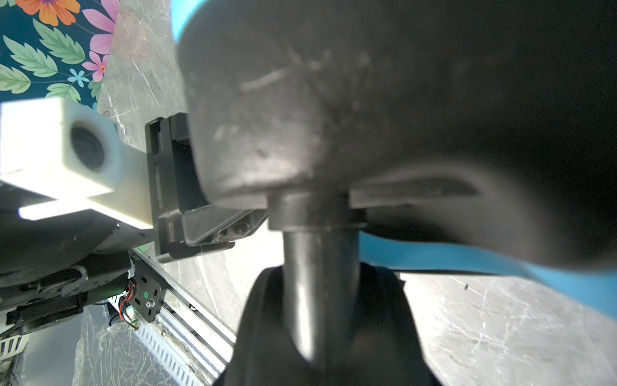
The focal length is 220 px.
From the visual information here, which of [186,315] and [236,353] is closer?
[236,353]

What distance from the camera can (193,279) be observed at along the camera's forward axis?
1.127 ft

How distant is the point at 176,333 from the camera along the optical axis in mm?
351

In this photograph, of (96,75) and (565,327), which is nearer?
(565,327)

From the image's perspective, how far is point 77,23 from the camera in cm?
46.0

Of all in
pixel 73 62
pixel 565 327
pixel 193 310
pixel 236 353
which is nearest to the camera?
pixel 236 353

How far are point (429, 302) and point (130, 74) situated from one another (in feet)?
2.011

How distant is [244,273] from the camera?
0.307 m

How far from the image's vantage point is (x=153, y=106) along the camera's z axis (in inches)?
15.46

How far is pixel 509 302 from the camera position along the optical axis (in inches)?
7.79

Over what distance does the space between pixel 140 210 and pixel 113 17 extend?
647 millimetres

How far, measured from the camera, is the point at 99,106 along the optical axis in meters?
0.461

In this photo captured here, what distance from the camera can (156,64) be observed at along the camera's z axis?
39.1 cm

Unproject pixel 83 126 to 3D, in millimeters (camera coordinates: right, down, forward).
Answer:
(-106, -25, 95)

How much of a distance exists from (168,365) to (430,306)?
41.7 centimetres

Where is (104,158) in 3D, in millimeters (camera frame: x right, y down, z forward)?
(-104, -13, 103)

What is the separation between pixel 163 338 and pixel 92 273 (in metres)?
0.279

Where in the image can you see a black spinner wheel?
[320, 261]
